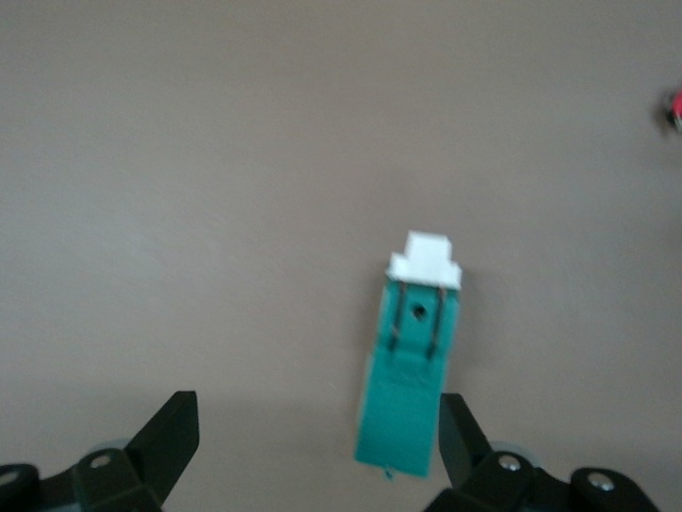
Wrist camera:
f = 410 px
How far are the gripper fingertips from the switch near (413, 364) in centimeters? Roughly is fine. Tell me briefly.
The fingertips are 9 centimetres from the switch near (413, 364).
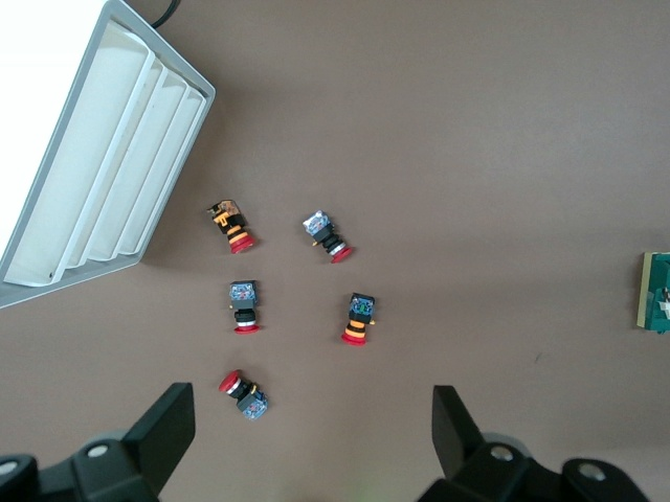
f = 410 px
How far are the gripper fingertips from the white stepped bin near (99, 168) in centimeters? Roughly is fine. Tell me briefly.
The fingertips are 35 centimetres from the white stepped bin near (99, 168).
